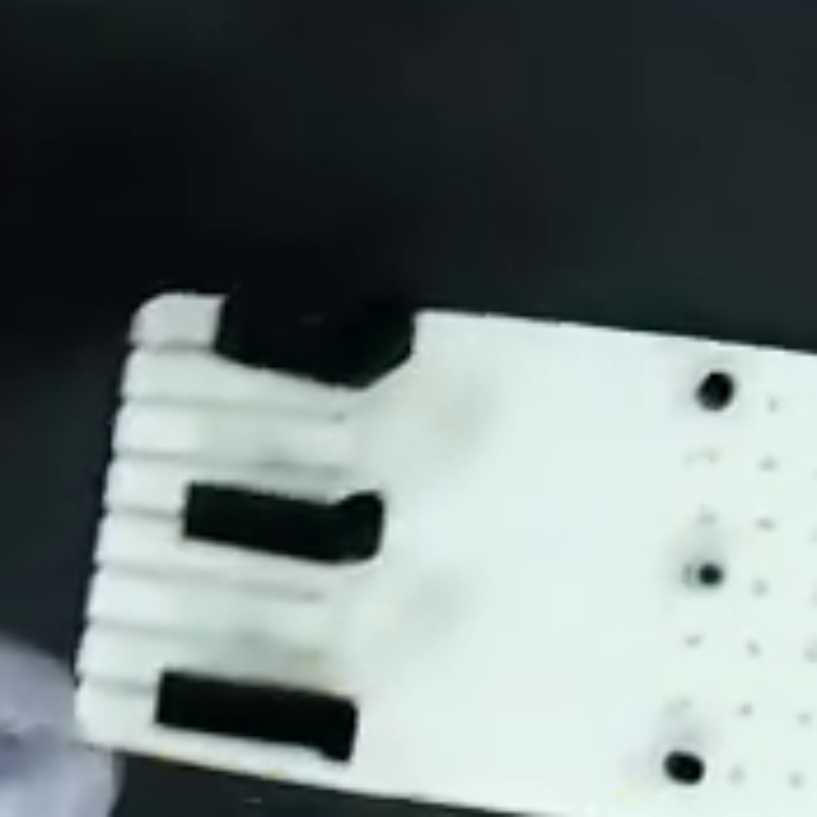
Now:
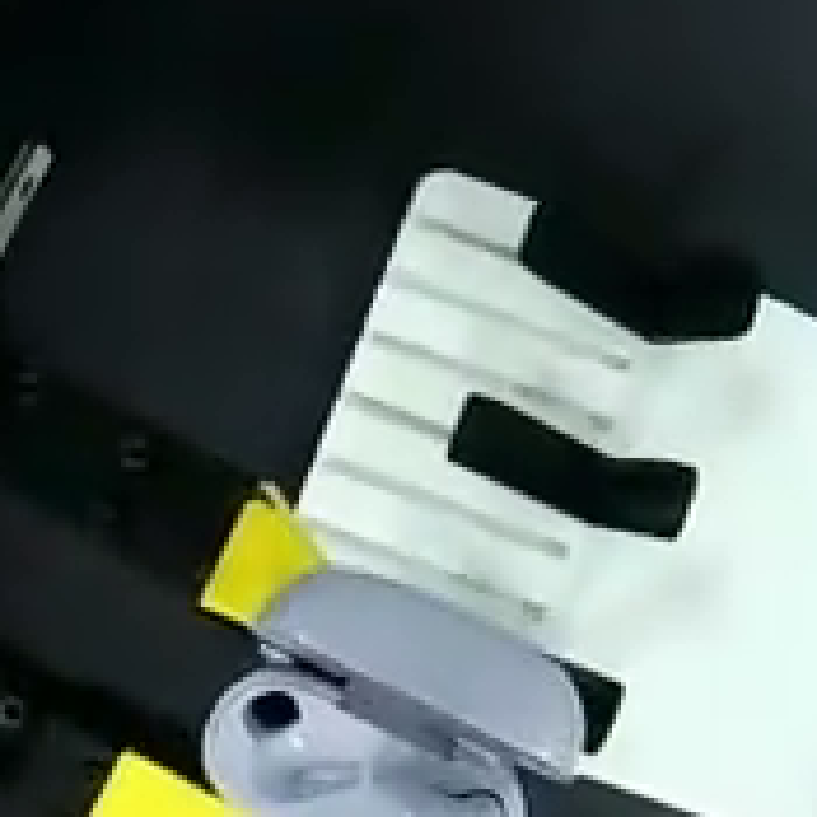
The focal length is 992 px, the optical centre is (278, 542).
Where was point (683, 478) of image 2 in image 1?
[372, 501]
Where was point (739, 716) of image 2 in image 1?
[523, 707]
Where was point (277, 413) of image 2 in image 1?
[67, 537]
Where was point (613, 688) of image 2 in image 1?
[348, 704]
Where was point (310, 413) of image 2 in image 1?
[86, 532]
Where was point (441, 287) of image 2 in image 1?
[171, 394]
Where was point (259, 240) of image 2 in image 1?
[30, 397]
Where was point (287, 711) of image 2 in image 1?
out of view
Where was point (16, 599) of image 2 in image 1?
out of view
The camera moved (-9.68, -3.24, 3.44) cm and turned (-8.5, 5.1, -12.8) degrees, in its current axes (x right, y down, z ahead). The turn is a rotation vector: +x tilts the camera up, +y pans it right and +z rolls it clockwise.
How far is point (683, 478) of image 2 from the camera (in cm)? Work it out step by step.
Same point in image 1: (372, 501)
Lens distortion: too large to triangulate
Depth ≈ 24.1 cm
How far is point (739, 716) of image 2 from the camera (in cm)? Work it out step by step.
Same point in image 1: (523, 707)
Lens distortion: too large to triangulate
Depth ≈ 27.3 cm
